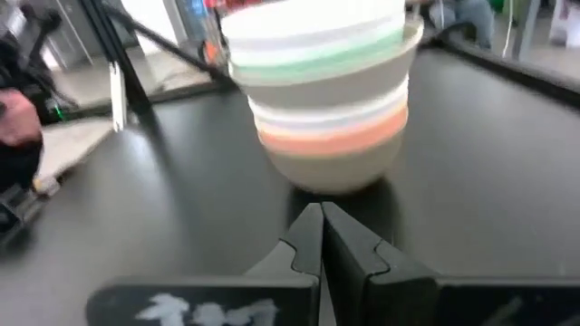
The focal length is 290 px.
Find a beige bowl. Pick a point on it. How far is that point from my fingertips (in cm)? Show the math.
Where the fingertips would meet: pixel (319, 214), depth ≈ 10.9 cm
Beige bowl: pixel (341, 173), depth ≈ 26.0 cm
Ahead = object depth − fingertip depth = 26.0 − 10.9 = 15.1 cm
Right of the fingertips ≈ 3.4 cm
Down from the fingertips ≈ -1.1 cm
Distance = √(ahead² + right² + down²) = √(15.1² + 3.4² + (-1.1)²) = 15.5 cm
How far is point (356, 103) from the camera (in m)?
0.22
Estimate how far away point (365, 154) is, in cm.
24.9
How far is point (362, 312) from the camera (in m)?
0.06
